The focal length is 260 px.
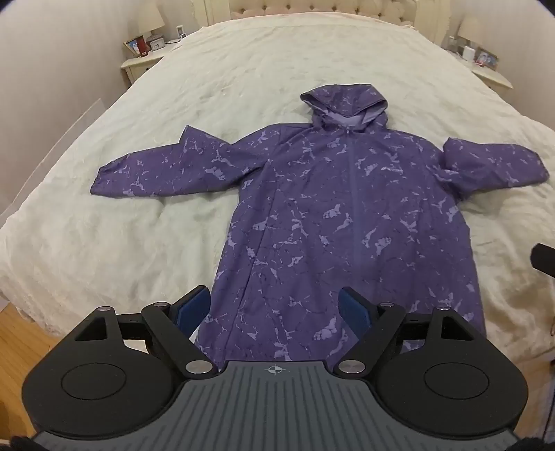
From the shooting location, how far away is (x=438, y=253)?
0.363m

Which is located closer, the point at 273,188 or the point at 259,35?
the point at 273,188

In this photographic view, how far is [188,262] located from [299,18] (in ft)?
5.202

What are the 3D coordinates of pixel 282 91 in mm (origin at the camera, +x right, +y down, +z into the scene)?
(23, -422, 688)

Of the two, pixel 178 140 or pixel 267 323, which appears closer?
pixel 267 323

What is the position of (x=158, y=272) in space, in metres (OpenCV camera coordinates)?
(-0.189, 0.064, 0.385)

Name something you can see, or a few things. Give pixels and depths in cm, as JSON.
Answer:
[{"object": "purple hooded jacket", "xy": [333, 222], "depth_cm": 41.5}, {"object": "bed", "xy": [190, 86], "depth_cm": 74.1}, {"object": "cream bedspread", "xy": [104, 236], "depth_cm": 41.8}]

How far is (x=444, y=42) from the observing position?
116.7 centimetres

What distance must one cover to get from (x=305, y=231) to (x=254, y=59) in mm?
830

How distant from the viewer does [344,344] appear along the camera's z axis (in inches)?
12.36

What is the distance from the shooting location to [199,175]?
473 mm

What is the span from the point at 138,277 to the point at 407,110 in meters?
0.775

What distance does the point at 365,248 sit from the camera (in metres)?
0.378

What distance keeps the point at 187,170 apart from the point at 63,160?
44.6 centimetres

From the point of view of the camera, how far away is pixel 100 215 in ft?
1.467

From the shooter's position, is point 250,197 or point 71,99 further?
point 71,99

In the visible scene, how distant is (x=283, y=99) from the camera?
2.153 feet

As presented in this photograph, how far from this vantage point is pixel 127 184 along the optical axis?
0.488 metres
